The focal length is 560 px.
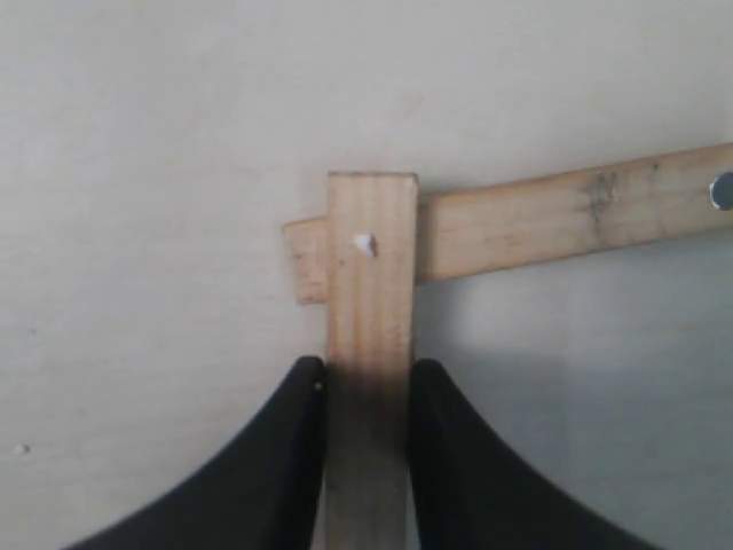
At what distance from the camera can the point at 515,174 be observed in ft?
0.435

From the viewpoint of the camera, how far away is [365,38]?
0.420 feet

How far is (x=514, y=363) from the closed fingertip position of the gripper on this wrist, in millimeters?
39

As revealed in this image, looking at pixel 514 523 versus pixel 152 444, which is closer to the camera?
pixel 514 523

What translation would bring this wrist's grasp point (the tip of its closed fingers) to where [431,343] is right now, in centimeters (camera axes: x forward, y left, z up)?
(1.4, -1.4, 1.0)

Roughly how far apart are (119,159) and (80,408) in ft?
0.186

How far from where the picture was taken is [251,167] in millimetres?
128

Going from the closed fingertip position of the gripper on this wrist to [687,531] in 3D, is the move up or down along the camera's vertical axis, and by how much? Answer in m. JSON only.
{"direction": "down", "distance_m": 0.040}

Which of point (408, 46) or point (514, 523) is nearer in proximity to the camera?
point (514, 523)

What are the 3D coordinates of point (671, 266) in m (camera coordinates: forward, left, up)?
(0.138, -0.074, -0.004)

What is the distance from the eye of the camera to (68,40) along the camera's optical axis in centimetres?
12.2

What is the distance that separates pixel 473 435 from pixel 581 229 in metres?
0.052

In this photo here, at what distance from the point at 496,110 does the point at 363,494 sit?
88 mm

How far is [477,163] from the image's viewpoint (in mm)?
132

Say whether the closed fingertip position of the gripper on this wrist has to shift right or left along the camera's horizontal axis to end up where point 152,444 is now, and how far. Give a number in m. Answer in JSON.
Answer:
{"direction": "left", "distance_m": 0.050}

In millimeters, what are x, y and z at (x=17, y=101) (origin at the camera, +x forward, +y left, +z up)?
(122, 74, 32)

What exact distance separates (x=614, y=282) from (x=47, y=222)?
0.131 meters

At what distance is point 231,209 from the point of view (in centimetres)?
12.8

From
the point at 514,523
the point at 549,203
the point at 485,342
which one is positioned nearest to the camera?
the point at 514,523

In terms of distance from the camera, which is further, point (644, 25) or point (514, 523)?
point (644, 25)

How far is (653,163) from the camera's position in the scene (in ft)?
0.379

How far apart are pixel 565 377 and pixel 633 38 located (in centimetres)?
8.2

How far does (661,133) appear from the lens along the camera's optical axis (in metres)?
0.135

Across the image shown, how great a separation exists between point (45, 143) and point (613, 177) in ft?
0.393

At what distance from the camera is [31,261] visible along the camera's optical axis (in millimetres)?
125

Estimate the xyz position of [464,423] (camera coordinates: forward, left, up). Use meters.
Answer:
(0.088, -0.016, -0.027)

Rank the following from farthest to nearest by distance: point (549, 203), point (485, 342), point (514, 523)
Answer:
point (485, 342) → point (549, 203) → point (514, 523)
